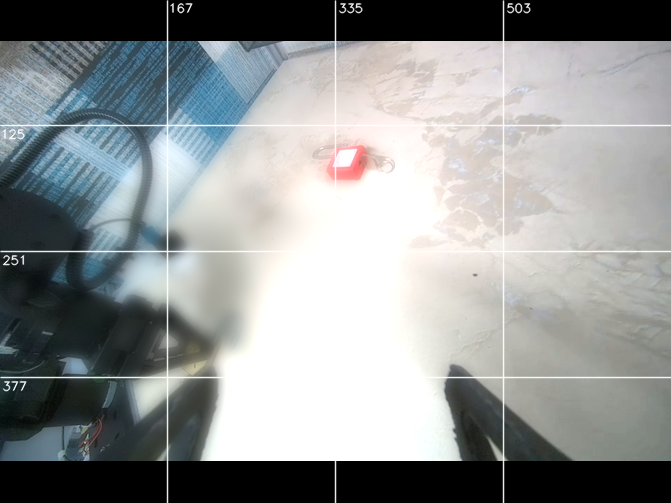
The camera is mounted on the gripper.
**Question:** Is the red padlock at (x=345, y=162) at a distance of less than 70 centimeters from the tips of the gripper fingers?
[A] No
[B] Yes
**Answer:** [B]

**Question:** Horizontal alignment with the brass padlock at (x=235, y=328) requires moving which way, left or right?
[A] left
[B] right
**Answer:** [A]

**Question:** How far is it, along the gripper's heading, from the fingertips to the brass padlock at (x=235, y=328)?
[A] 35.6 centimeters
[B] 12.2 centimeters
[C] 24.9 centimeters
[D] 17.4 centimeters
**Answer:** [D]

